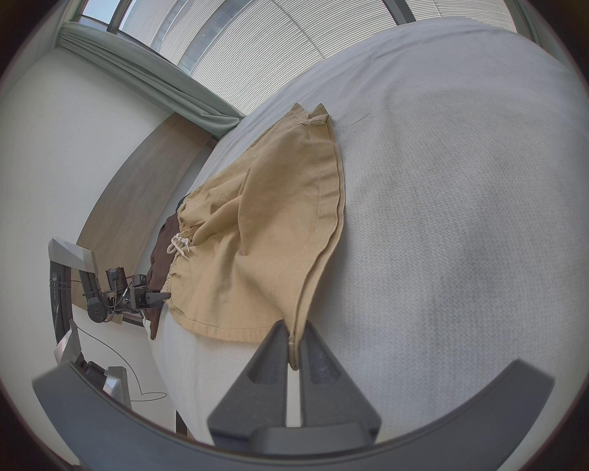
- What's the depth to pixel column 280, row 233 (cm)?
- approximately 14.9 cm
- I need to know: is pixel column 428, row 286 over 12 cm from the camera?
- no
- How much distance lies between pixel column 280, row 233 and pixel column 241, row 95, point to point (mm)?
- approximately 1334 mm
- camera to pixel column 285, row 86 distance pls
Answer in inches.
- approximately 28.5 in
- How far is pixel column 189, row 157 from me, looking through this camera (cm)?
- approximately 101.4 cm
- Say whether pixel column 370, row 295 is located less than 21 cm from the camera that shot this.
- yes
